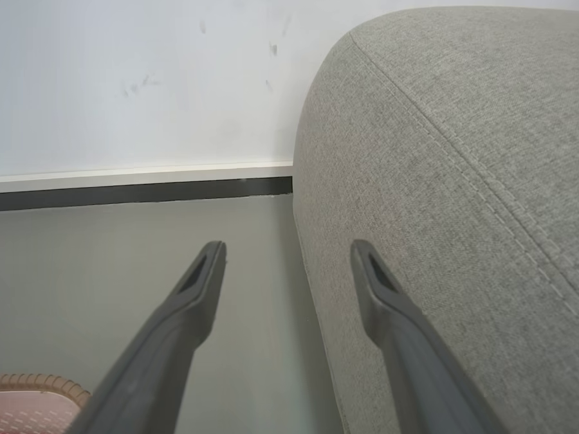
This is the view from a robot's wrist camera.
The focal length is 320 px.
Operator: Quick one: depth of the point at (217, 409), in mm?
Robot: about 333mm
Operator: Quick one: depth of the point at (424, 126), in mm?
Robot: about 162mm
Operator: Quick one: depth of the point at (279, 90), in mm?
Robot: about 458mm
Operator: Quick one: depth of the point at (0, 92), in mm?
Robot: about 415mm
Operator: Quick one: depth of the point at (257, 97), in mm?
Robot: about 461mm
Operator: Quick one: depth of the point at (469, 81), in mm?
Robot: about 161mm
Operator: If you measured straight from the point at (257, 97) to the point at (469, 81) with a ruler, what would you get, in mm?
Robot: about 346mm
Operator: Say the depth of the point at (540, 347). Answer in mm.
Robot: about 88mm
